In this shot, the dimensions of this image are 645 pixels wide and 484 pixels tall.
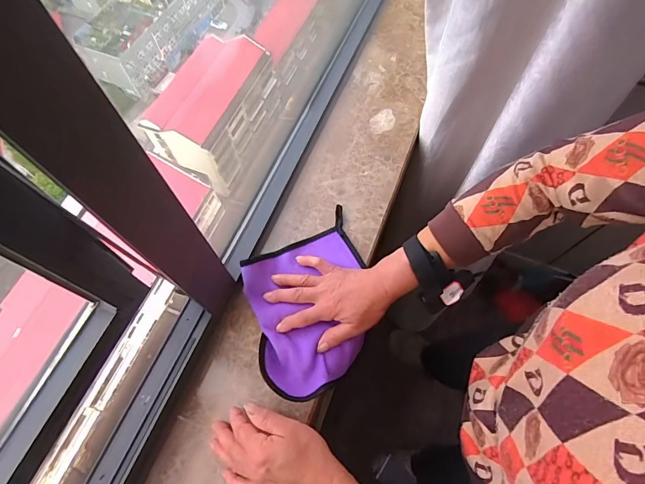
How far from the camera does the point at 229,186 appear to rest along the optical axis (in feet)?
2.524

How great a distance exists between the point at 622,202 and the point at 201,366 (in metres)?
0.494

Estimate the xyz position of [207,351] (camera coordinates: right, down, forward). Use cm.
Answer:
(-15.4, 14.7, 50.2)

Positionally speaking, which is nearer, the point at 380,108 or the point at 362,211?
the point at 362,211

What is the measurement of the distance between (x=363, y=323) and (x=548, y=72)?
1.210 feet

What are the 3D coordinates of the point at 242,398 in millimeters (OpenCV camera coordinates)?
(-102, 200, 477)

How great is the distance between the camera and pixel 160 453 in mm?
452

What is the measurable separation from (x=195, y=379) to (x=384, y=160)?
43.9 cm

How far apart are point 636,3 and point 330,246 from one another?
0.417 m

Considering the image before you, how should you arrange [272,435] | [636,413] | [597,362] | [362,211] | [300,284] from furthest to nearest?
[362,211] > [300,284] > [272,435] > [597,362] > [636,413]

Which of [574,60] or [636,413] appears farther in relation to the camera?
[574,60]

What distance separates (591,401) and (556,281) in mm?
1299

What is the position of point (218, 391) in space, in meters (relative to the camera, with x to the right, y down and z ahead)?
(-0.134, 0.192, 0.481)

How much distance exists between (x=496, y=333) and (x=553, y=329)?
112.2 cm

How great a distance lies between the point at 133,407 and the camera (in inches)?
17.89

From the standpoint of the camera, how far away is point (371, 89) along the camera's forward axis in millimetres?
703

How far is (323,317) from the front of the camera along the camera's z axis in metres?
0.481

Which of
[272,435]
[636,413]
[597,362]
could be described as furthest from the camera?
[272,435]

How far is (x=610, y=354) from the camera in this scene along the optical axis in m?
0.223

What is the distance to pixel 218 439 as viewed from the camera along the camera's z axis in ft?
1.445

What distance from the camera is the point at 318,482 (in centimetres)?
36.8

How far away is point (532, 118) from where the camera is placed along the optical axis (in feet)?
1.591

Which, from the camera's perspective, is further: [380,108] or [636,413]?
[380,108]
